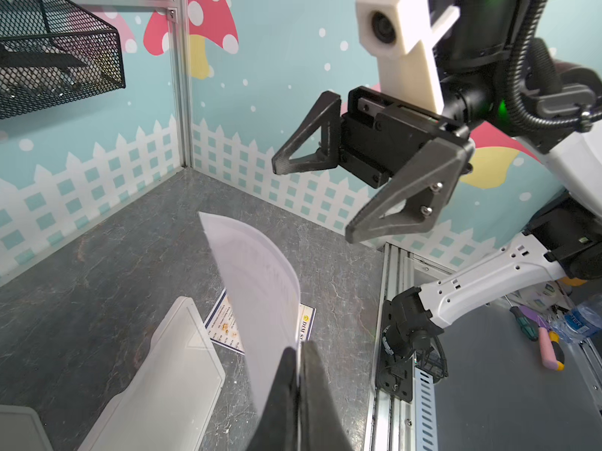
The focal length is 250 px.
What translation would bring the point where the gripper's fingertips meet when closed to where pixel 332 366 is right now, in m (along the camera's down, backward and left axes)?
(0.213, -0.411, -0.065)

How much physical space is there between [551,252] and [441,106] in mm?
344

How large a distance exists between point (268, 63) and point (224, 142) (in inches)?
10.86

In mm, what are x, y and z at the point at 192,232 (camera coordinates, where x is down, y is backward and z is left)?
(17, -660, 285)

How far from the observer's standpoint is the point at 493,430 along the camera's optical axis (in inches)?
19.39

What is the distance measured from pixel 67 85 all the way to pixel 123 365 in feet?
1.350

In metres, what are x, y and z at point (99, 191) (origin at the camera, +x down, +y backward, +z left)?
(-0.083, -0.628, 0.513)

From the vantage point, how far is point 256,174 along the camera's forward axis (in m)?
0.835

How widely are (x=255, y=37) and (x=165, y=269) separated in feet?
1.852

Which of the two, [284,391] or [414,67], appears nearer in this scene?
[284,391]

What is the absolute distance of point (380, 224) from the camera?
0.165 meters

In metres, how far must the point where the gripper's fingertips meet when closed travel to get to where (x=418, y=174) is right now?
0.124

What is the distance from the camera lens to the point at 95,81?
0.367 meters

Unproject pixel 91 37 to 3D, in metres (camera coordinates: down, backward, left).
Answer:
(-0.241, -0.332, 0.286)

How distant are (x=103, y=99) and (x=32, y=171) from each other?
0.202 metres

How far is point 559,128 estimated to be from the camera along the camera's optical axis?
221 millimetres

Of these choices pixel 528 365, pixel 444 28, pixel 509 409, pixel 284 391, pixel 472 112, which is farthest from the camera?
pixel 528 365

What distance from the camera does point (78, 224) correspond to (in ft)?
1.991

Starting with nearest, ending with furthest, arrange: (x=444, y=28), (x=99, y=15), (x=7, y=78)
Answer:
1. (x=444, y=28)
2. (x=7, y=78)
3. (x=99, y=15)

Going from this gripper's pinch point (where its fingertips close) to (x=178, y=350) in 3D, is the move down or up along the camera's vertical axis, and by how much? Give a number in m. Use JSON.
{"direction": "down", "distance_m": 0.091}

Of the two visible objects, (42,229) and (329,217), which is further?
(329,217)

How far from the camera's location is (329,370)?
19.69 inches

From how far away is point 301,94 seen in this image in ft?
2.121

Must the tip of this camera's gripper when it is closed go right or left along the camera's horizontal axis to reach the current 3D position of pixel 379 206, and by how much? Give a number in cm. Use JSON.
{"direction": "right", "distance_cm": 5.0}

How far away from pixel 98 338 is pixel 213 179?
0.523 meters

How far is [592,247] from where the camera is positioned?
0.345m

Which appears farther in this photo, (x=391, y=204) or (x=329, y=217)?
(x=329, y=217)
